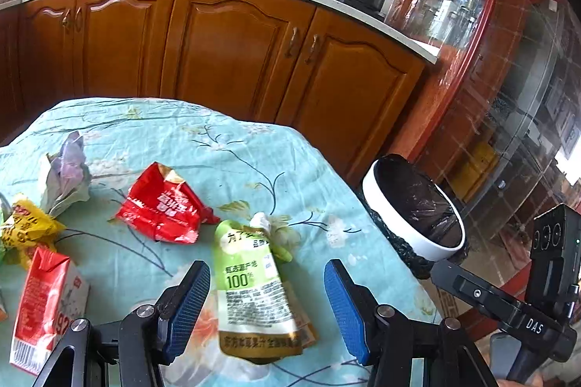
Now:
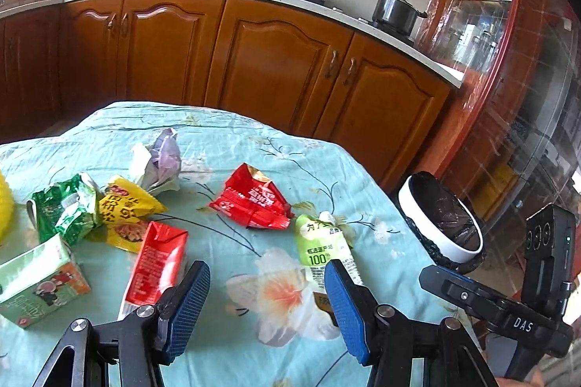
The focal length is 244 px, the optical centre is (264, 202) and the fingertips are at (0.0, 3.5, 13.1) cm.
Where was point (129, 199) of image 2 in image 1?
[28, 219]
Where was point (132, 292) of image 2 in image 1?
[20, 328]
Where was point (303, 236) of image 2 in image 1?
[223, 249]
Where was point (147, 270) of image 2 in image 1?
[31, 304]
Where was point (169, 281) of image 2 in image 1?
[52, 316]
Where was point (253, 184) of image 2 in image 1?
[165, 187]
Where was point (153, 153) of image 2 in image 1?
[58, 162]
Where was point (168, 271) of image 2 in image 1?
[52, 304]
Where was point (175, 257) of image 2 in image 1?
[58, 288]
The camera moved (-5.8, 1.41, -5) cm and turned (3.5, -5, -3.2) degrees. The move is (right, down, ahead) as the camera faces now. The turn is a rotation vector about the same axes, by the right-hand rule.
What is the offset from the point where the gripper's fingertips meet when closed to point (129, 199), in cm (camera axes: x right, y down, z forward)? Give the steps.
Same point in image 1: (28, 219)
Lens distortion: too large to triangulate
Estimated depth ≈ 18.8 cm
Right of the camera ≈ -11.8 cm
Down from the camera ≈ -0.3 cm
From the fingertips = (right, down, depth) - fingertips = (-11.8, -0.3, 18.8) - (0.0, 3.5, 13.1) = (-11.8, -3.8, 5.7) cm
Between the fingers? no
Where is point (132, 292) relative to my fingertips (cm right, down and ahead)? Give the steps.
Same point in image 1: (20, 328)
Lens distortion: too large to triangulate
Estimated depth ≈ 12.9 cm
Right of the camera ≈ -8.3 cm
Down from the camera ≈ 5.6 cm
From the fingertips = (right, down, depth) - fingertips = (-8.3, 5.6, 12.9) - (0.0, 3.5, 13.1) = (-8.3, 2.1, -0.2) cm
Between the fingers? no
